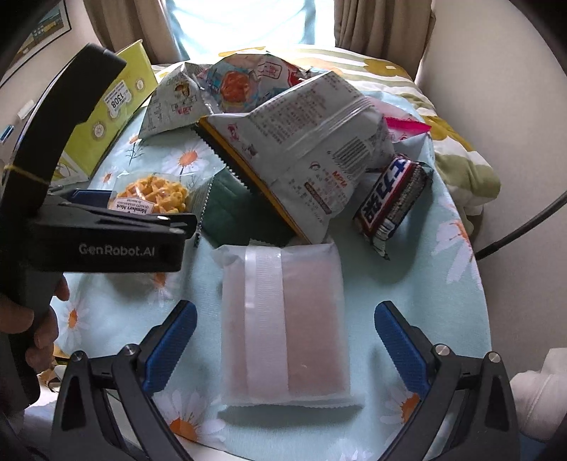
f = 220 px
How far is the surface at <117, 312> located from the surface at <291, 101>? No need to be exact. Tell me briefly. The distance from the surface at <117, 312> to the surface at <291, 101> is 20 cm.
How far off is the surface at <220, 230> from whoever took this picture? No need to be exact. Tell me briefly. The surface at <220, 230> lies at roughly 15 cm from the camera.
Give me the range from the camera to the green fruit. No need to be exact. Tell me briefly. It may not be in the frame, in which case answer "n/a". n/a
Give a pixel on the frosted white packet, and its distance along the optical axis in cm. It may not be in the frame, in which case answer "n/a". <284, 330>, 10 cm
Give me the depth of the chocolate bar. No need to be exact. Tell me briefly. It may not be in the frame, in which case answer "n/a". Relative to the camera, the chocolate bar sits at a depth of 12 cm.
